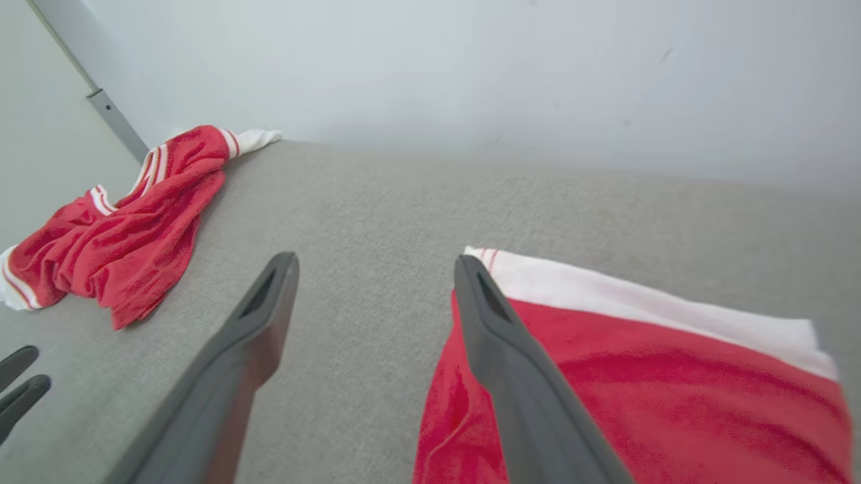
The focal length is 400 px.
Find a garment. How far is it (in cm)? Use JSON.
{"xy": [109, 250], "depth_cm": 35.0}
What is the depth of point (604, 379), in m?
0.163
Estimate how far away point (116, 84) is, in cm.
112.9
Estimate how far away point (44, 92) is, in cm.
92.9
